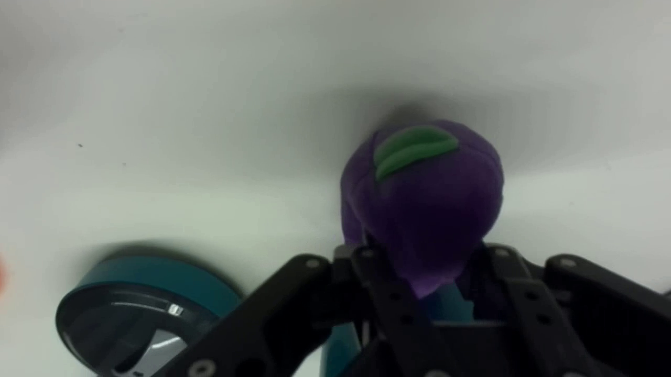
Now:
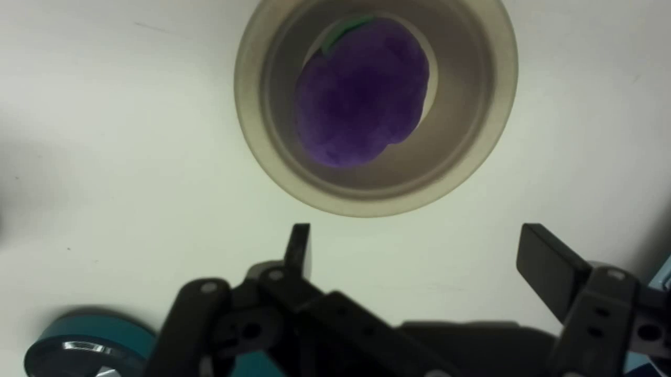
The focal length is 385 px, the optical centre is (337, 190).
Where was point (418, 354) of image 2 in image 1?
on the gripper
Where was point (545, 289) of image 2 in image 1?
on the gripper
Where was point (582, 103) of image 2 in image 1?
out of view
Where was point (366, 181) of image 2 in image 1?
out of view
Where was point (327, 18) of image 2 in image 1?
out of view
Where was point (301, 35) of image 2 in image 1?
out of view
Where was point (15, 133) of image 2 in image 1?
out of view
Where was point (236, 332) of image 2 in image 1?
on the gripper
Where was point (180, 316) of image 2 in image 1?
on the gripper
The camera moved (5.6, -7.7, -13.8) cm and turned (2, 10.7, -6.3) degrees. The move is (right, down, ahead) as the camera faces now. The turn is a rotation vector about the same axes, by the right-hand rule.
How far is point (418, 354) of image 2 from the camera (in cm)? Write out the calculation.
Same point in image 1: it moves with the camera, so can't triangulate
Depth ≈ 7.6 cm
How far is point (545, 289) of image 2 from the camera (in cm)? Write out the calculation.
Same point in image 1: it moves with the camera, so can't triangulate
Depth ≈ 13.9 cm
